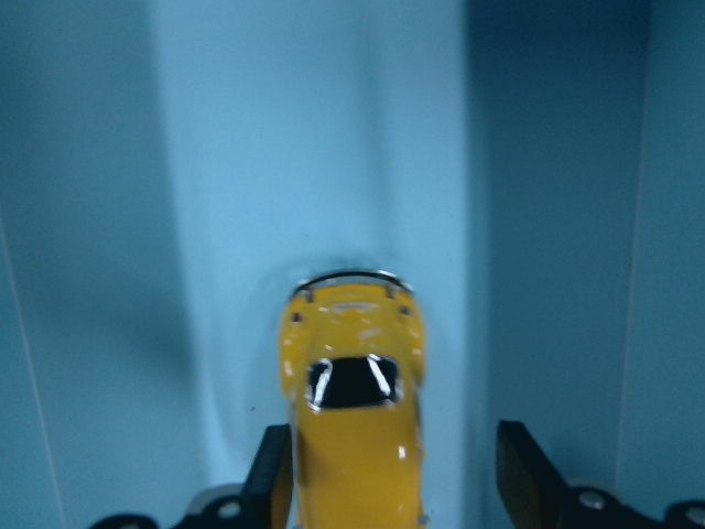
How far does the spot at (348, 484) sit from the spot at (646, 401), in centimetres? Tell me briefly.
Straight-line distance, the spot at (646, 401) to the spot at (348, 484): 11.8 cm.
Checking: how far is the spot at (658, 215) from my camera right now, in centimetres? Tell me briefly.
The estimated depth of the spot at (658, 215) from the camera is 17.4 cm.
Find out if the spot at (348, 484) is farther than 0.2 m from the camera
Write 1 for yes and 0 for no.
0
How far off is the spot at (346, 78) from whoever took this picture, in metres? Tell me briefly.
The spot at (346, 78) sits 0.167 m from the camera.
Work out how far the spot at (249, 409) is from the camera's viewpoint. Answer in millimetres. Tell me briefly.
Along the camera's viewing axis, the spot at (249, 409) is 192 mm out.
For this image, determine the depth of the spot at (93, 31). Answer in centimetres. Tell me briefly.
From where the picture was taken, the spot at (93, 31) is about 15.9 cm away.
